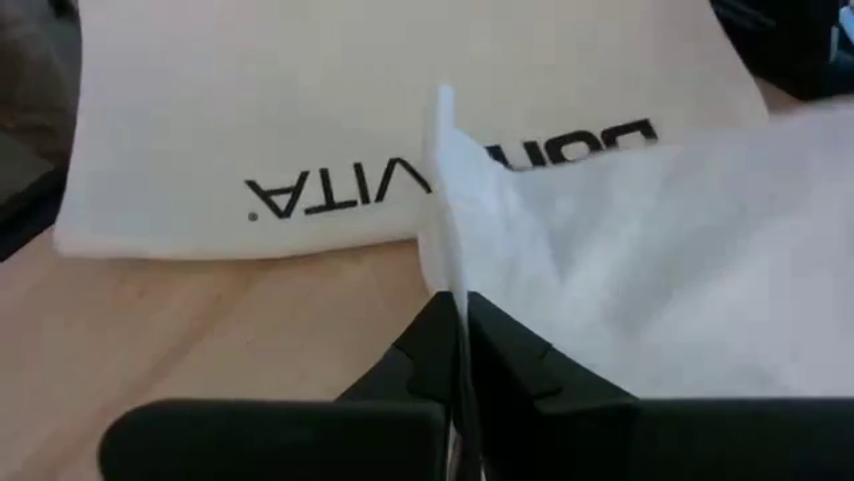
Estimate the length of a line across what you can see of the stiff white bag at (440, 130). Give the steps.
Real size ~ 26.2 cm
Endpoints: (78, 130), (693, 130)
Size in the image = 693 - 78 = 615 px
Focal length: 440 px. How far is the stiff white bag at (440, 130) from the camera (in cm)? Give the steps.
Distance from the camera = focal length * real size / size in the image = 440 * 26.2 / 615 = 18.7 cm
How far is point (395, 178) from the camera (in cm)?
18.2
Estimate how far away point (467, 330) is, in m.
0.09
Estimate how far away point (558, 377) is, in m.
0.06
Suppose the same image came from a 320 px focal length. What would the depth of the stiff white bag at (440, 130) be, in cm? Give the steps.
Distance from the camera = focal length * real size / size in the image = 320 * 26.2 / 615 = 13.6 cm
